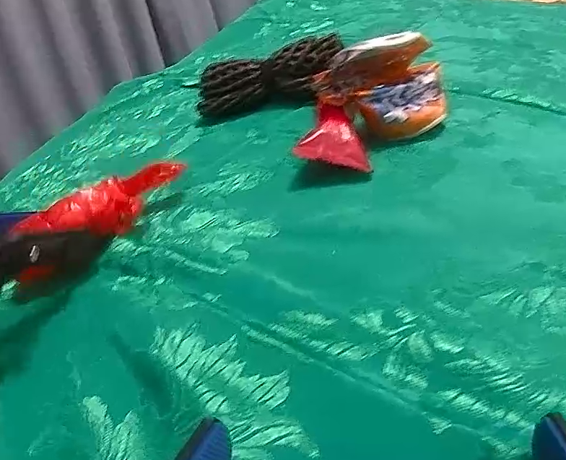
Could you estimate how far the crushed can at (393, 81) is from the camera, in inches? around 10.2 inches
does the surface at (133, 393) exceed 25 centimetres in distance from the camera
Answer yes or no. no
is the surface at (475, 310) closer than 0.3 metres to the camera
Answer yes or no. yes
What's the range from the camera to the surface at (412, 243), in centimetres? around 18.8 centimetres
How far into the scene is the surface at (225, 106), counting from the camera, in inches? around 13.9 inches
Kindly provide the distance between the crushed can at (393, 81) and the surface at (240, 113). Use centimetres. around 14.8 centimetres
